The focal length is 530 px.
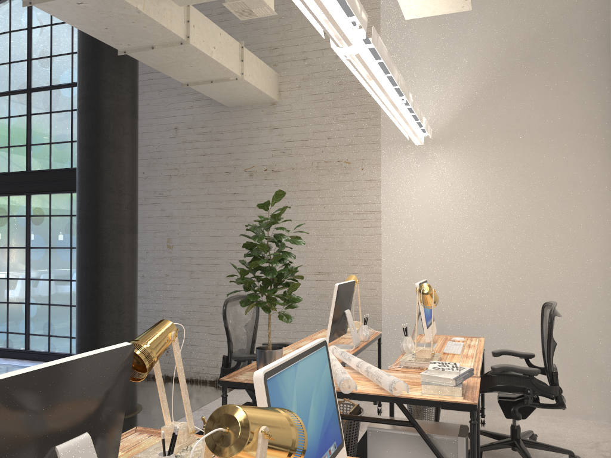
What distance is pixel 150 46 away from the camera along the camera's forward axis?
157 inches

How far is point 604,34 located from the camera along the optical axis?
14.8 ft

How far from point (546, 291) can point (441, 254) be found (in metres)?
0.94

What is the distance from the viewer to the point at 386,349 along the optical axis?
512 cm

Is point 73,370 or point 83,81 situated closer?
point 73,370

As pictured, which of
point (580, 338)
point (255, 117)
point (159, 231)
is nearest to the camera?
point (580, 338)

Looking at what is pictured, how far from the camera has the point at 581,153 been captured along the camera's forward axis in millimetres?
4568

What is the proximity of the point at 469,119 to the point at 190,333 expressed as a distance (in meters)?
3.66

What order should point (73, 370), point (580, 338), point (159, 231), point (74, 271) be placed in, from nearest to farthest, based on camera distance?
1. point (73, 370)
2. point (580, 338)
3. point (159, 231)
4. point (74, 271)

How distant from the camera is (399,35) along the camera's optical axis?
512 cm

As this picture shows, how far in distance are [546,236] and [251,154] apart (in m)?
3.00

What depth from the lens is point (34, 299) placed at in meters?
7.06

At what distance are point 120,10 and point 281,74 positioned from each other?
7.75 feet

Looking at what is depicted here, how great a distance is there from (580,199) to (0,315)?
7224 mm

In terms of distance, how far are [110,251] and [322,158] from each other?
222cm

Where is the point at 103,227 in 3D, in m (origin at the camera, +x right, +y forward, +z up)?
(-1.75, 4.58, 0.08)

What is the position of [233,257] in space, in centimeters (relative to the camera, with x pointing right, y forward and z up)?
(-77, 569, -22)

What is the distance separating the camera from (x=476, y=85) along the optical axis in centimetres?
487

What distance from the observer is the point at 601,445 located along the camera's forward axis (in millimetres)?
3947

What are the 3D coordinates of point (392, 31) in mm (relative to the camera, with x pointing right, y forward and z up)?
(850, 5143, 1996)

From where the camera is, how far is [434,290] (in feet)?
11.1

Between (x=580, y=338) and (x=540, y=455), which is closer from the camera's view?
(x=540, y=455)
